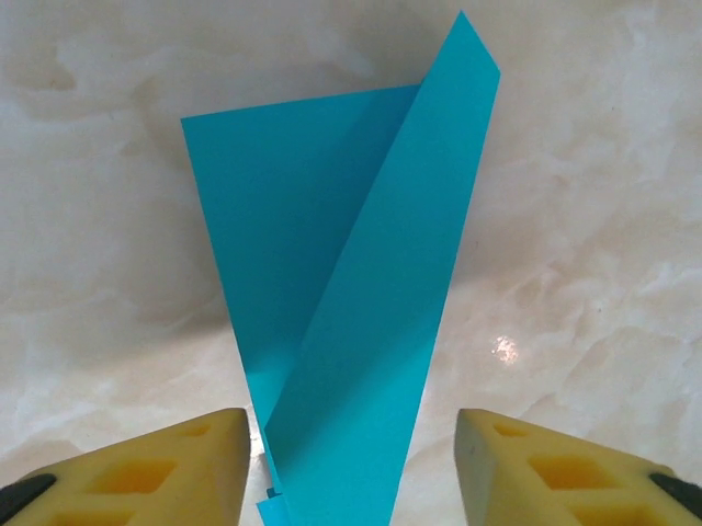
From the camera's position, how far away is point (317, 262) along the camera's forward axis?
0.097 m

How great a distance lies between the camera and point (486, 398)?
0.447ft

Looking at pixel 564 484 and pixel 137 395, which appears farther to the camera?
pixel 137 395

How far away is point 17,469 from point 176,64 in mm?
114

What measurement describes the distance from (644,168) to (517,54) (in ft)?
0.176

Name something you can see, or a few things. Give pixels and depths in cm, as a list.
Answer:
- folded paper plane [351,286]: 8.9 cm

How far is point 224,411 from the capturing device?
87 millimetres

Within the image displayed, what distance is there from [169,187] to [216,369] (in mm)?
50

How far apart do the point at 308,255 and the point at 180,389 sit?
0.185ft

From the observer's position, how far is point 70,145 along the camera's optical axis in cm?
10.1

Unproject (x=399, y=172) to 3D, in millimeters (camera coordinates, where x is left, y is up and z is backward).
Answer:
(-10, 20, -90)

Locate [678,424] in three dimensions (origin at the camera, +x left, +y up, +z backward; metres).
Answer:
(-0.117, -0.056, -0.153)

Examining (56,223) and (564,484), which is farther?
(56,223)

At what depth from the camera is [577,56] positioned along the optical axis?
0.118m

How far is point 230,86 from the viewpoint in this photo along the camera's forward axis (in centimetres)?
10.4

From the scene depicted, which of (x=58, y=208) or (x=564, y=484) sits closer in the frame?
(x=564, y=484)

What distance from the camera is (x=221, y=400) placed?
12.1cm

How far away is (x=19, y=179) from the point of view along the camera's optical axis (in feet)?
0.330
